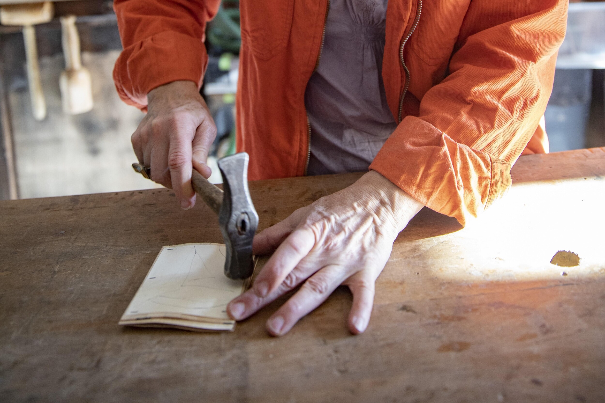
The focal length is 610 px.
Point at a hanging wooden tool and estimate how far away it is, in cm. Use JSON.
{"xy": [73, 72], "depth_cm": 144.7}
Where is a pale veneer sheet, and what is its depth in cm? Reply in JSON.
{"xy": [185, 290], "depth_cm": 52.5}
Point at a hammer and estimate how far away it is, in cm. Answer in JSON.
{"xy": [229, 210], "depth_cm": 50.7}
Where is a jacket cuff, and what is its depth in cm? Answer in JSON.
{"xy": [441, 170], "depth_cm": 55.5}
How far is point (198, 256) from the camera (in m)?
0.57
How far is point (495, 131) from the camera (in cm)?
57.3
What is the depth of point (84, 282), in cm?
55.4
